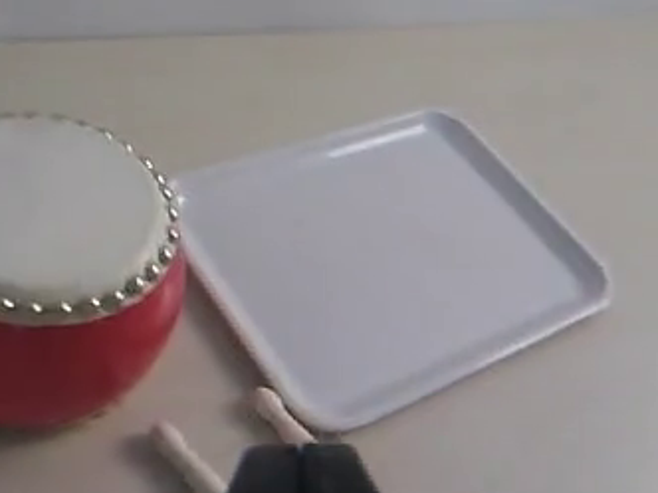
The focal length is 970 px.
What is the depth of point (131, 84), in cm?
66.0
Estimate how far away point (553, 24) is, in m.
0.849
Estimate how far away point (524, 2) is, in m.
0.826
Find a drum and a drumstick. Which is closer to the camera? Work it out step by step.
Drum: at (36, 272), depth ≈ 40.5 cm
Drumstick: at (268, 404), depth ≈ 50.8 cm
Comparison: 40.5 < 50.8
Closer to the camera: drum
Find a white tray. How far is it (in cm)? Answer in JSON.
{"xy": [379, 260], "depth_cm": 60.5}
